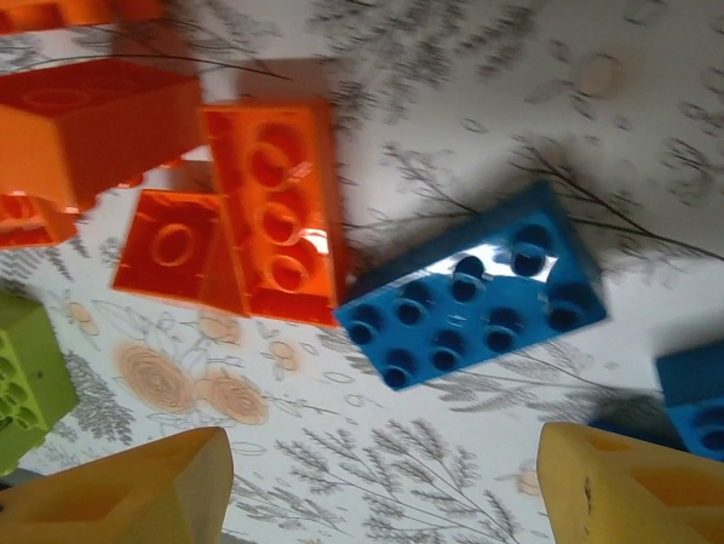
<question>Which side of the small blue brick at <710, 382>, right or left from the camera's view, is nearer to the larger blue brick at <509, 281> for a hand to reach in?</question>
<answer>left</answer>
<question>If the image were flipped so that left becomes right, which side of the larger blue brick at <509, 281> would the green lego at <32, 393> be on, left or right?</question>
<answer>right</answer>
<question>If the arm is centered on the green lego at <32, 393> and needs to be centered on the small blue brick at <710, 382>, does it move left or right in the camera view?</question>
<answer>right</answer>
